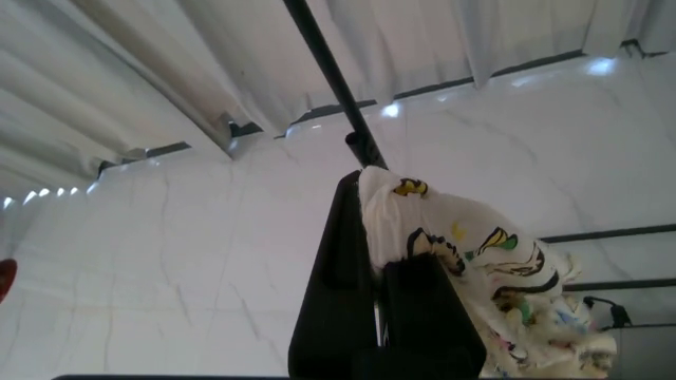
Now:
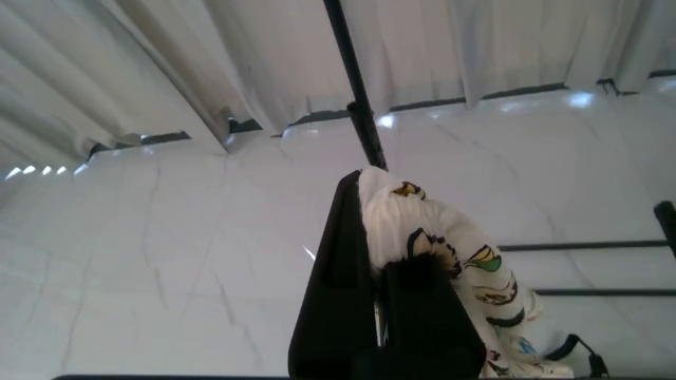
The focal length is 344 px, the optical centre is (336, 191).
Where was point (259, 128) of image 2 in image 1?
[260, 130]
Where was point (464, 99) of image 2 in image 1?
[472, 79]
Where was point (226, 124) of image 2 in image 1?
[227, 128]
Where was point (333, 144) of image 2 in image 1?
[338, 140]
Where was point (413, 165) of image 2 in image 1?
[423, 155]
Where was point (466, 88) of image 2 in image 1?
[473, 67]
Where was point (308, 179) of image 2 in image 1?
[317, 181]
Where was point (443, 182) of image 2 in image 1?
[456, 172]
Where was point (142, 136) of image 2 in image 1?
[146, 150]
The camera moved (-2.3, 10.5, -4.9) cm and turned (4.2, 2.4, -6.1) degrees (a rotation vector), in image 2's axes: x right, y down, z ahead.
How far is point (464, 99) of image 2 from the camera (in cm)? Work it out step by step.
Match in image 1: (472, 79)
Lens distortion: small
With the camera's turn undone = (472, 79) rotated by (-4.2, -2.4, 6.1) degrees = (463, 121)
Parallax in y = 121 − 99 = 22 px
Pixels from centre = 121 − 191 = -70 px
Depth = (focal length × move down − pixels from centre × move ahead) / parallax = (344 × 10.5 − (-70) × (-4.9)) / 22 = (3612 − 343) / 22 = 3269 / 22 = 148.6 cm
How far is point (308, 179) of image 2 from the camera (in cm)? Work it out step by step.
Match in image 1: (317, 181)
Lens distortion: small
With the camera's turn undone = (317, 181) rotated by (-4.2, -2.4, 6.1) degrees = (302, 203)
Parallax in y = 203 − 179 = 24 px
Pixels from centre = 203 − 191 = 12 px
Depth = (focal length × move down − pixels from centre × move ahead) / parallax = (344 × 10.5 − 12 × (-4.9)) / 24 = (3612 − (-58.8)) / 24 = 3670.8 / 24 = 153.0 cm
